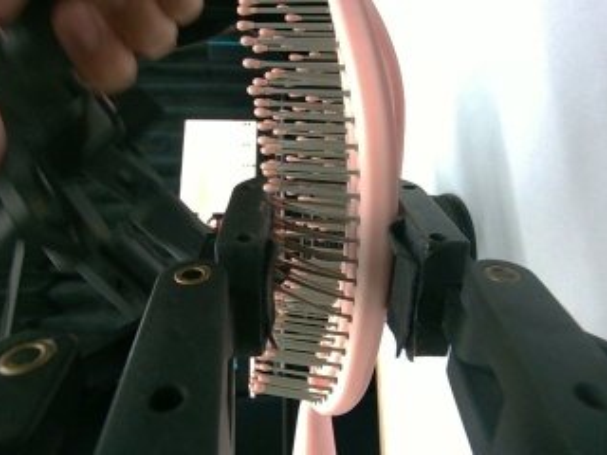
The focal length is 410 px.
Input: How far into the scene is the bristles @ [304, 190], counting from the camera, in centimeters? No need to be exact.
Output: It's 10 centimeters away.
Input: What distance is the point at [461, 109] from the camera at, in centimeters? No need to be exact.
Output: Approximately 27 centimeters.
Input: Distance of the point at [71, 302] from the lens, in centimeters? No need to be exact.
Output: Around 208 centimeters.
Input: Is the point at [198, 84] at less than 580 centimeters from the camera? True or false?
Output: true
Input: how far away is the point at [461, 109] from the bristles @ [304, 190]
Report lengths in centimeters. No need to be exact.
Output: I'd say 20 centimeters.
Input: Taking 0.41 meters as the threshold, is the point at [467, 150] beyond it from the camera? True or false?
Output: false
